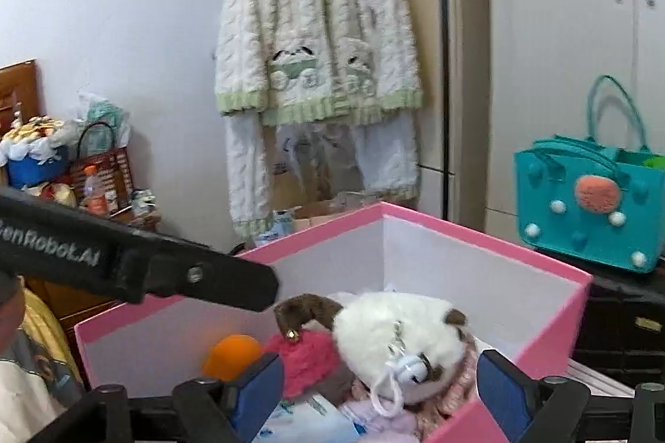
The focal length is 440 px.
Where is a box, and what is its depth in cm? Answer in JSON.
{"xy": [520, 300], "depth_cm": 33.1}
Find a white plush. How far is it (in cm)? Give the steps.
Position in the image: (365, 324)
Edge pixels: (335, 341), (463, 355)
Apparent size = √((463 - 335)² + (355 - 341)²) = 129 px
Physical size ≈ 8.4 cm
Distance = focal length × physical size / apparent size = 440 × 8.4 / 129 = 28.7 cm
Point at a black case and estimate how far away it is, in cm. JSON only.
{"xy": [636, 319], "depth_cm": 72.3}
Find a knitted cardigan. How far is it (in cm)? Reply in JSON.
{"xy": [315, 40], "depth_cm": 99.0}
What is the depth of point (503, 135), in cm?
102.3
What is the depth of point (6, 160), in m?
0.938
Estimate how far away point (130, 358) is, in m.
0.263
